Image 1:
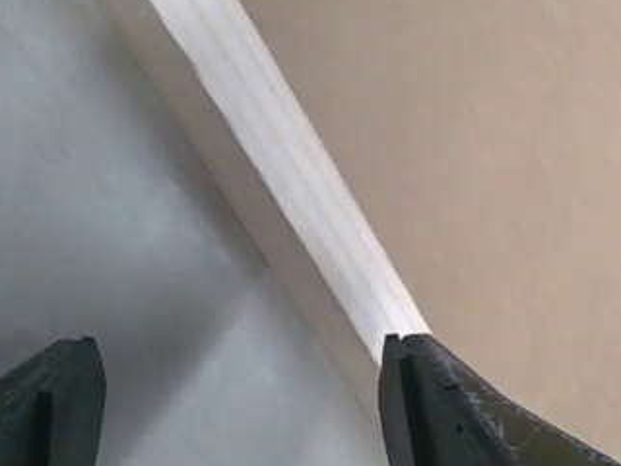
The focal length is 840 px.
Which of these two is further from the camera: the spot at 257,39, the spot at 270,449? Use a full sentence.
When the spot at 257,39 and the spot at 270,449 are compared by camera distance, the farther is the spot at 270,449.
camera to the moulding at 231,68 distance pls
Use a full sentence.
In camera coordinates, the moulding at 231,68 has a depth of 15.1cm.
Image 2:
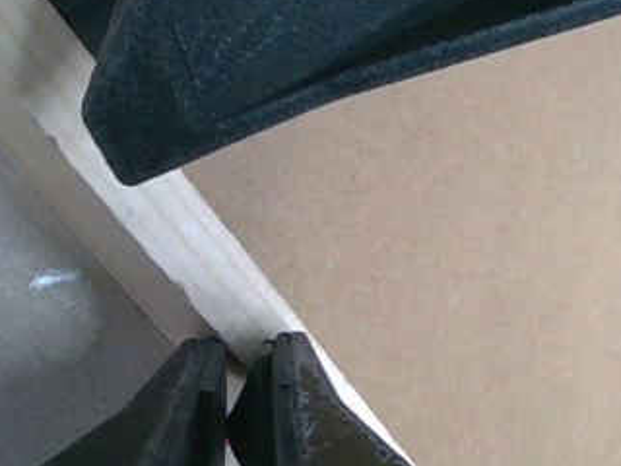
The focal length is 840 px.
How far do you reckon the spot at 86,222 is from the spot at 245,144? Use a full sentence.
The distance of the spot at 86,222 from the spot at 245,144 is about 3.6cm.
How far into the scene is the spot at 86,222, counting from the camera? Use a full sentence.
The spot at 86,222 appears at a camera distance of 13.8cm.
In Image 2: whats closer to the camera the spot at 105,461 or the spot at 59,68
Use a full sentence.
Comparing the spot at 105,461 with the spot at 59,68, the nearer to the camera is the spot at 105,461.
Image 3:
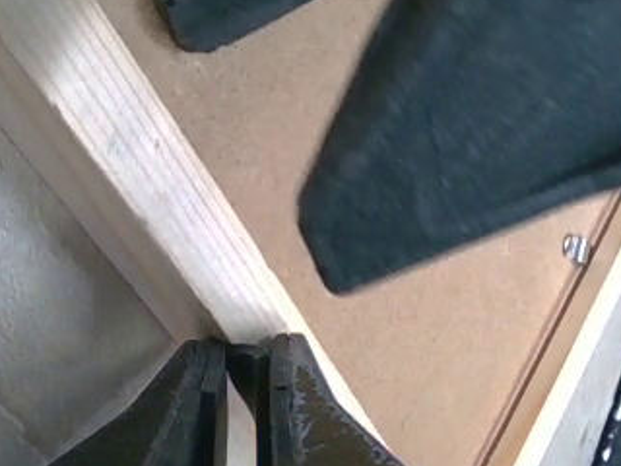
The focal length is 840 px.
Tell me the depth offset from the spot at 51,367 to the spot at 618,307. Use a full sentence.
The distance from the camera to the spot at 618,307 exceeds that to the spot at 51,367 by 19.9cm.
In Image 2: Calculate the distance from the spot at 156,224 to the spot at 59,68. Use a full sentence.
Measured in 3D, the distance from the spot at 156,224 to the spot at 59,68 is 2.8cm.
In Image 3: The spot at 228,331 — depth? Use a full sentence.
The distance between the lens and the spot at 228,331 is 13.9cm.
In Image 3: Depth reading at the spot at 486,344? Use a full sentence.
The z-distance from the camera to the spot at 486,344 is 23.2cm.
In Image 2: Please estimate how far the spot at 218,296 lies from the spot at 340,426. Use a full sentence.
The spot at 340,426 lies at a distance from the spot at 218,296 of about 4.8cm.
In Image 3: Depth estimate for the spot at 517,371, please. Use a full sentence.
The spot at 517,371 sits 24.8cm from the camera.
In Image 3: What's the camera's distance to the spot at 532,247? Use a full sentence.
The spot at 532,247 appears at a camera distance of 24.6cm.
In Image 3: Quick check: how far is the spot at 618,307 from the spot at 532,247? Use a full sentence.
The spot at 532,247 lies at a distance from the spot at 618,307 of about 11.1cm.
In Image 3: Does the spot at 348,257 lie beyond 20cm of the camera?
Nope.
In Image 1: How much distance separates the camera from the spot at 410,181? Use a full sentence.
The camera depth at the spot at 410,181 is 18.5cm.
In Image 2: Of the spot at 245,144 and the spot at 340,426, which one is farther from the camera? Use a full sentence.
Of the spot at 340,426 and the spot at 245,144, the one farther from the camera is the spot at 245,144.
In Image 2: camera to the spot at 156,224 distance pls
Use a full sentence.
The depth of the spot at 156,224 is 13.4cm.
